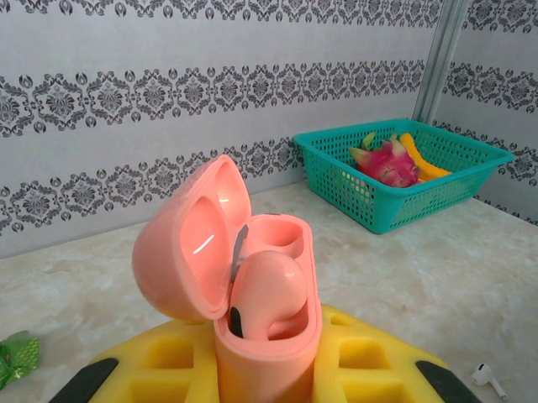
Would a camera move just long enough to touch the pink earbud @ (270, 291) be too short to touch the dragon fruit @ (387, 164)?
yes
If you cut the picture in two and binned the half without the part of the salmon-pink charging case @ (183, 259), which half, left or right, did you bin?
right
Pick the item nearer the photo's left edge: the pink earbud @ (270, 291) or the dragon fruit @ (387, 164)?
the pink earbud
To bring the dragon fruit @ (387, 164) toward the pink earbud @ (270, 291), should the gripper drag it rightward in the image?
no
